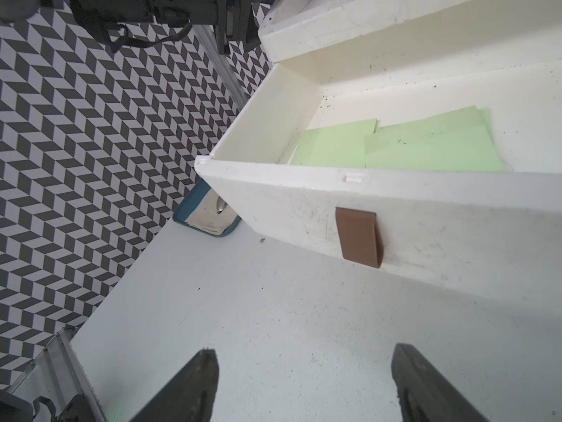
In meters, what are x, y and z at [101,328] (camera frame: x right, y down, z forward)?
(-0.351, 0.214, 0.454)

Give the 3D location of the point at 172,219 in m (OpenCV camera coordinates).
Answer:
(-0.257, 0.020, 0.561)

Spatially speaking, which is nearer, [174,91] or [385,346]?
[385,346]

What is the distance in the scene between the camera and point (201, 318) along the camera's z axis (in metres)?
0.368

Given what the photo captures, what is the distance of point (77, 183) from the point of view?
1.678 ft

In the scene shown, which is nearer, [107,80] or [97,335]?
[97,335]

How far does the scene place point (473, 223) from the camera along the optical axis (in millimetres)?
95

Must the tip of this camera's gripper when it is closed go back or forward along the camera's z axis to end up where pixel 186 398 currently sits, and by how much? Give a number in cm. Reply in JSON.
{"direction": "back", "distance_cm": 1.9}

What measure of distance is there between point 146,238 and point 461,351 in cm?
67.5

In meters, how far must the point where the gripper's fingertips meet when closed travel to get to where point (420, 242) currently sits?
0.080

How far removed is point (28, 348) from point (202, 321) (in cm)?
44.0

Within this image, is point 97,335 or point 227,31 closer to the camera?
point 227,31

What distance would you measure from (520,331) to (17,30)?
2.672 ft

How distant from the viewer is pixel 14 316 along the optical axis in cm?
46.5

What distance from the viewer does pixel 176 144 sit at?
0.661 m

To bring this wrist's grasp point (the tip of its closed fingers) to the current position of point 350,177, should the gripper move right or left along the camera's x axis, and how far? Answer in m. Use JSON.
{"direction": "right", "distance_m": 0.029}

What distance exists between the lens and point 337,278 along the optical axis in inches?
12.46

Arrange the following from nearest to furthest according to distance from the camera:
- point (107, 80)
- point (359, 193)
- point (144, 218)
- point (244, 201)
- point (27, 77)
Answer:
point (359, 193) < point (244, 201) < point (27, 77) < point (107, 80) < point (144, 218)

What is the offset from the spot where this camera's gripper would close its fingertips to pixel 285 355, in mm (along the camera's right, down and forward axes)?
(0, 112, 192)

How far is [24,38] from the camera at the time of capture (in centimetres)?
42.6

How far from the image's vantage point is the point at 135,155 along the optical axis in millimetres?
589

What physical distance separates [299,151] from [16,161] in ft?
1.790

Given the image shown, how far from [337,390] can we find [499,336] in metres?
0.163

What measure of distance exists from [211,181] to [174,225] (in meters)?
0.429

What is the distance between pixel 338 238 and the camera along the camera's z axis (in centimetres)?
15.2

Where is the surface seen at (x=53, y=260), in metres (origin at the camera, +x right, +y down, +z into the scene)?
(-0.483, 0.099, 0.496)

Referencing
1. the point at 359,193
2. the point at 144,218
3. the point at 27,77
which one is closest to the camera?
the point at 359,193
